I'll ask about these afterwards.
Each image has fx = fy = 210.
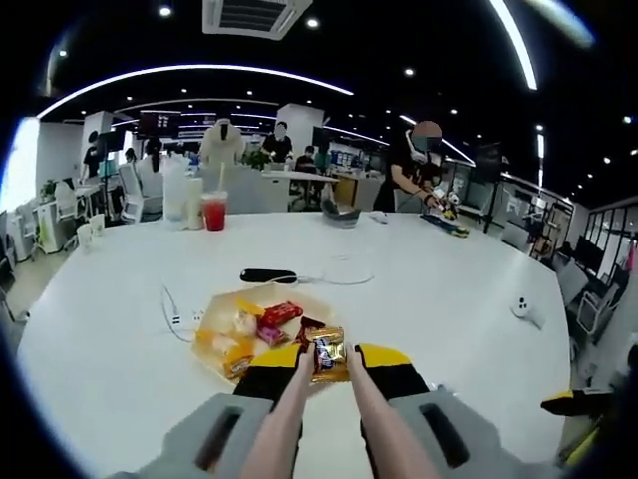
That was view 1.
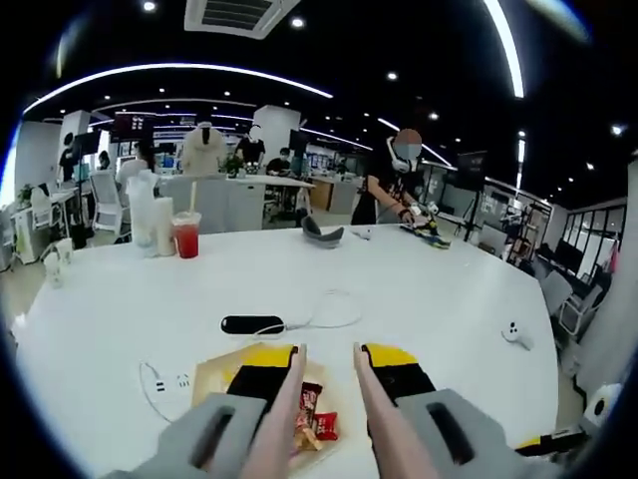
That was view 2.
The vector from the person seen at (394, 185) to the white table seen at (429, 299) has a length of 107 cm.
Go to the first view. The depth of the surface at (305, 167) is 378 cm.
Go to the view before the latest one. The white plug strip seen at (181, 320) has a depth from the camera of 27 cm.
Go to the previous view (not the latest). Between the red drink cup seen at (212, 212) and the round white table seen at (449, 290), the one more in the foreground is the round white table.
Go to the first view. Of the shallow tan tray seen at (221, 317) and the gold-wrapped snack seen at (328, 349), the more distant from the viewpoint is the shallow tan tray.
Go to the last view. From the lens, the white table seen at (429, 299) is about 56 cm away.
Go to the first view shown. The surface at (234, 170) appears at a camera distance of 124 cm.
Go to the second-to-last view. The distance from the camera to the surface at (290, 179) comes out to 272 cm.
